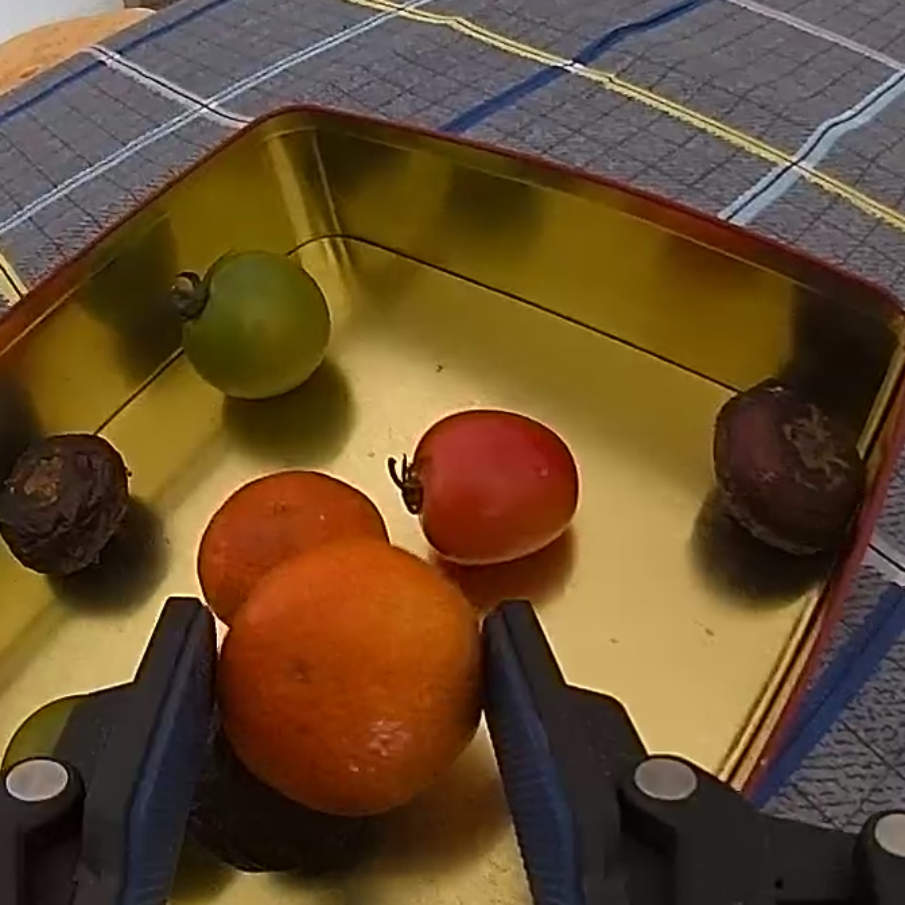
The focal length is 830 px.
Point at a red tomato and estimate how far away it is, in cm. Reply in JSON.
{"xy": [497, 484], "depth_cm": 15.5}
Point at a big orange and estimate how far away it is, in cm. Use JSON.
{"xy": [349, 676], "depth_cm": 10.1}
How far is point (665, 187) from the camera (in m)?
0.24
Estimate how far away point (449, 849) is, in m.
0.14
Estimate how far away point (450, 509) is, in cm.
15.8
